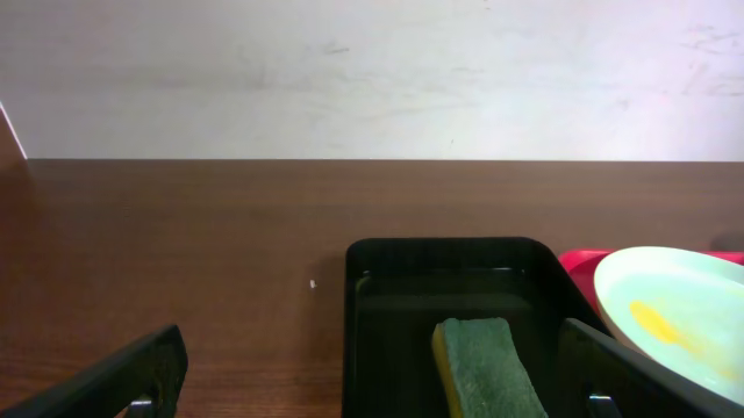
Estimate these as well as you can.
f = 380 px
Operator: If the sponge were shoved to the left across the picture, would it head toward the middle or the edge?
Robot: The middle
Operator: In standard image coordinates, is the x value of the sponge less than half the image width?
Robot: No
